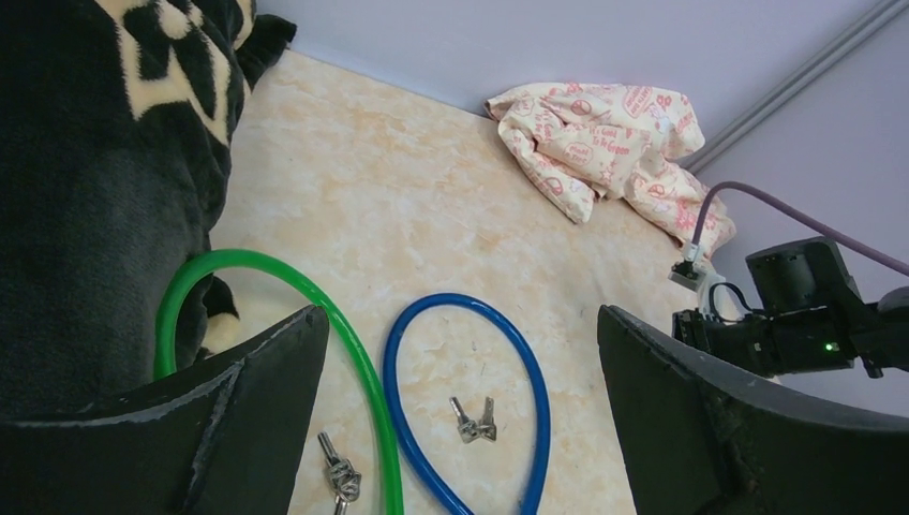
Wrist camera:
Checking alignment with the small key at x=487, y=429: does the arm go left or right?
right

Along the direction of approach, how far does the small key at x=487, y=429 lie ahead of the tips (m)?
0.068 metres

